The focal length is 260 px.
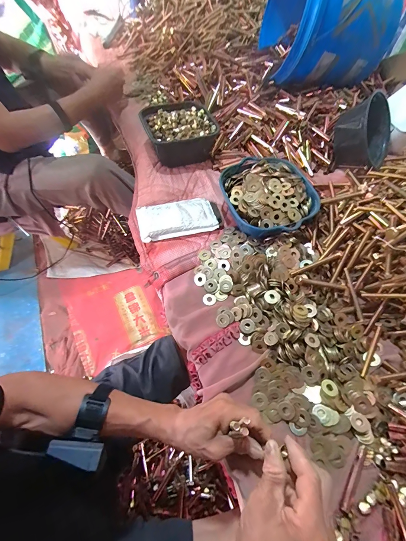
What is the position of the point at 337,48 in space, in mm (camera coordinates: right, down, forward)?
(340, -561, 647)

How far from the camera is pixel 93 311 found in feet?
3.10

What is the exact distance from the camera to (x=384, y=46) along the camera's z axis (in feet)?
2.17

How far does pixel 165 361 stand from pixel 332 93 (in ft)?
2.77

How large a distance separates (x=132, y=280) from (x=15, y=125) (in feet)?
1.90

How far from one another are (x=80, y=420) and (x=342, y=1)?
3.189 feet

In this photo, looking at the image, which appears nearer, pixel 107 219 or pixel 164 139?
pixel 164 139

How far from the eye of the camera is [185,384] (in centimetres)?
60.1

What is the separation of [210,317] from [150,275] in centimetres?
14.9

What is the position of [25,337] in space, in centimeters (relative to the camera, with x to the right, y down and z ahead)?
(-61.8, 23.4, 89.2)

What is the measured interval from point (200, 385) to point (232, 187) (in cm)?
39.3

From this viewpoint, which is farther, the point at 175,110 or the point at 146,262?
the point at 175,110

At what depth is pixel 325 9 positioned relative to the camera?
22.60 inches

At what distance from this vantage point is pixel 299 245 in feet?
1.73

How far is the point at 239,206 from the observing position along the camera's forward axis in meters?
0.51

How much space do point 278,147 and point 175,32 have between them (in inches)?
23.02

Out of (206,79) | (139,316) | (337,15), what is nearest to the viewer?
(337,15)

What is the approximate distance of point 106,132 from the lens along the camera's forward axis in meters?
1.05

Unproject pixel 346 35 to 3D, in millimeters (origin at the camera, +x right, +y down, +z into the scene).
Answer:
(353, -577, 629)

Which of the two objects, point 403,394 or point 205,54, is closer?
point 403,394

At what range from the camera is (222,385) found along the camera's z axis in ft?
1.34

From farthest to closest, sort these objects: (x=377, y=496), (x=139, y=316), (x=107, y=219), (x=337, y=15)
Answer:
(x=107, y=219) → (x=139, y=316) → (x=337, y=15) → (x=377, y=496)

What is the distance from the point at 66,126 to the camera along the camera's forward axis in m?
0.67
